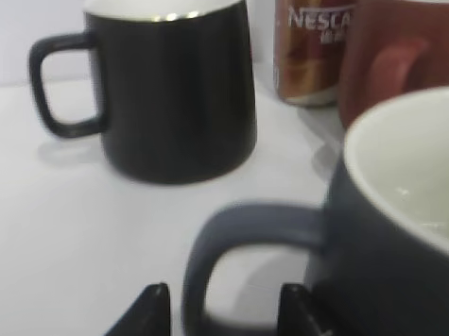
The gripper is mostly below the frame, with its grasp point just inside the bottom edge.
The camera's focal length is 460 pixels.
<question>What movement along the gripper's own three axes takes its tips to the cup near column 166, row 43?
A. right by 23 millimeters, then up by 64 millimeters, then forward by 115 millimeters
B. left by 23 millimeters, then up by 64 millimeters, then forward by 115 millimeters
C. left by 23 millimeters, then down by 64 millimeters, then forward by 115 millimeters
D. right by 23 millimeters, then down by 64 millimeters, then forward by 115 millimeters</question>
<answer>B. left by 23 millimeters, then up by 64 millimeters, then forward by 115 millimeters</answer>
